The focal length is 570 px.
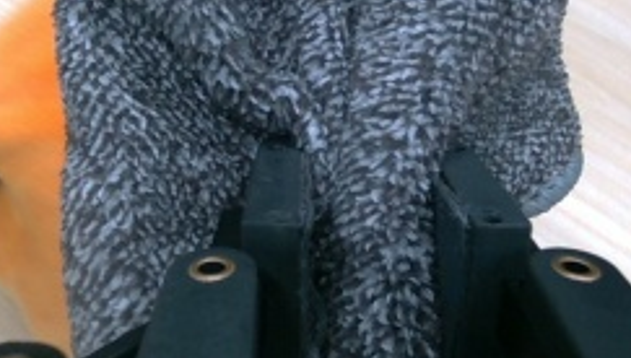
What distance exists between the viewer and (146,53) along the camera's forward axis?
0.087m

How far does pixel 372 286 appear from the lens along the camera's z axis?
82 mm

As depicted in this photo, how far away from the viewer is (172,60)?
88 mm

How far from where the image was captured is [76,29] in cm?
8.7

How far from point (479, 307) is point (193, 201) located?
46mm

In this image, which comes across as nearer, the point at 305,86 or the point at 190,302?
the point at 190,302

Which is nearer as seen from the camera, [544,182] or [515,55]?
[515,55]

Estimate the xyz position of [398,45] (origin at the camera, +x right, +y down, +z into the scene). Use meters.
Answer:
(0.013, -0.021, 0.086)

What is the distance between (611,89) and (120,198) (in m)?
0.282

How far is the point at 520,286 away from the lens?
0.072 m

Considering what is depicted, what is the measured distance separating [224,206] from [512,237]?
4.4cm

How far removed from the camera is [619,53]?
310mm

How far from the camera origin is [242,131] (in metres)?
0.093

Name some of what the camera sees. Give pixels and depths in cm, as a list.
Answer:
- orange cloth (3, 107): 12.0 cm
- grey cloth (320, 27): 9.2 cm

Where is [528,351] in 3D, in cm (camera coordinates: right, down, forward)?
(2.6, 2.1, 7.1)

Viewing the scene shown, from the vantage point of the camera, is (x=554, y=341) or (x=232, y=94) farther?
(x=232, y=94)

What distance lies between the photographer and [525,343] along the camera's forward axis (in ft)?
0.235
